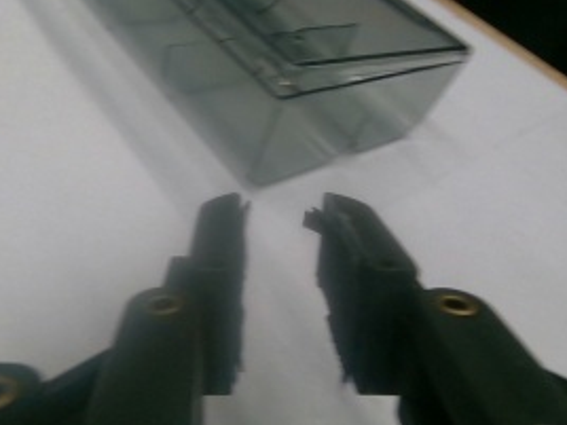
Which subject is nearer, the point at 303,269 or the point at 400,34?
the point at 303,269

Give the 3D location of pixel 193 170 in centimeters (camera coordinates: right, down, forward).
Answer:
(-3.5, -1.6, 17.5)

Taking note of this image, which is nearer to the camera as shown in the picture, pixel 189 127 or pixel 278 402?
pixel 278 402

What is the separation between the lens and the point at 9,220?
133 millimetres

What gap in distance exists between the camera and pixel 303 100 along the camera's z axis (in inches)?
5.87

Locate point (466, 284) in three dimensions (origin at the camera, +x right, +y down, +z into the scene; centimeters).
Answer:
(7.0, 2.8, 18.3)

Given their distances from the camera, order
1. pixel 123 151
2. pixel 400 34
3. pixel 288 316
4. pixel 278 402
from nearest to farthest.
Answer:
pixel 278 402 < pixel 288 316 < pixel 123 151 < pixel 400 34

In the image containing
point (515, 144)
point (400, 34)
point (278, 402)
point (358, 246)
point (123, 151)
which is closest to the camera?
point (358, 246)

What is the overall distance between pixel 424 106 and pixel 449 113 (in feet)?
0.204

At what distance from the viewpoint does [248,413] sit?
4.71 inches

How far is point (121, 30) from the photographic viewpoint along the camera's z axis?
0.690 ft

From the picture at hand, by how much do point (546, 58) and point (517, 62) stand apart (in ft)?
4.321

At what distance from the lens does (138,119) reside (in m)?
0.184

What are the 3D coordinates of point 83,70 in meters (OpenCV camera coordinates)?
(-0.087, -0.061, 0.193)

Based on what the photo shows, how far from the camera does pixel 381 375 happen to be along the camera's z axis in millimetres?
81

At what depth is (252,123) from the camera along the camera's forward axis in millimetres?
157

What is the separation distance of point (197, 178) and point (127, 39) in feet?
0.283

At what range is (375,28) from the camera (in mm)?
247

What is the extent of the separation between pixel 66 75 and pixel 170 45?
48mm

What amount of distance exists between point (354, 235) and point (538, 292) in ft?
0.468

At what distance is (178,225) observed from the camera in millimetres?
154

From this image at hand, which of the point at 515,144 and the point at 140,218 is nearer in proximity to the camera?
the point at 140,218

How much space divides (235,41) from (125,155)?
2.27 inches
